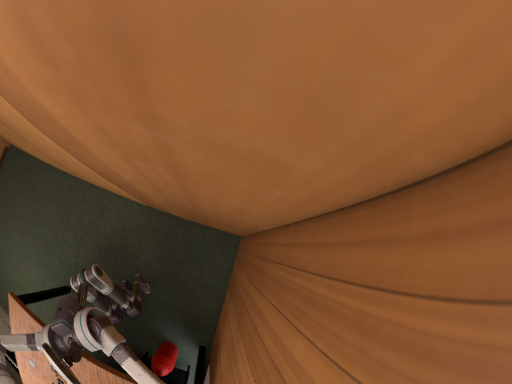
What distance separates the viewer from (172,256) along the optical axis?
5.686 ft

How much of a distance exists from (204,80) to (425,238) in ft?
0.890

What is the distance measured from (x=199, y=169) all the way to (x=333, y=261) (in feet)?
0.996

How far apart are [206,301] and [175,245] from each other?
623 mm

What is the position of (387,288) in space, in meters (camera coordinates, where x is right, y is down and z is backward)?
(0.161, 0.118, -0.187)

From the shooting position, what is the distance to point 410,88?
0.094 meters

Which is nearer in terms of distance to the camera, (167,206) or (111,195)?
(167,206)

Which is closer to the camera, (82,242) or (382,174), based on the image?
(382,174)

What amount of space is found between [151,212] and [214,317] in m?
1.212

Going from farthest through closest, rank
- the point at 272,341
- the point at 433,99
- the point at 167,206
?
the point at 167,206 > the point at 272,341 > the point at 433,99

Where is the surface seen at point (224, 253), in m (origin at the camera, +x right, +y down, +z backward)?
(-0.303, 0.591, -1.839)

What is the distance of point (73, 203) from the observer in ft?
5.264

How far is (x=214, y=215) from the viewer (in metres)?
0.954

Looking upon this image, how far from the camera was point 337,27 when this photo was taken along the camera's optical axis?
0.078 metres

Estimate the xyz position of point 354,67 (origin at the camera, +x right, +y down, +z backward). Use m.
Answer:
(0.063, -0.080, -0.100)

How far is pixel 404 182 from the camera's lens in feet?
0.677

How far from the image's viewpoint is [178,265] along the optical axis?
1723 millimetres

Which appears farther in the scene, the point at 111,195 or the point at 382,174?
the point at 111,195

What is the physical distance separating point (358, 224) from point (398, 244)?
9.9cm

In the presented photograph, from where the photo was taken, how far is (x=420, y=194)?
0.598 feet

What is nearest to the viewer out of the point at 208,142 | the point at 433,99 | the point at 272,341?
the point at 433,99

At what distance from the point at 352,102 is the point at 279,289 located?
0.538 m

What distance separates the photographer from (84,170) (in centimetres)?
90.5
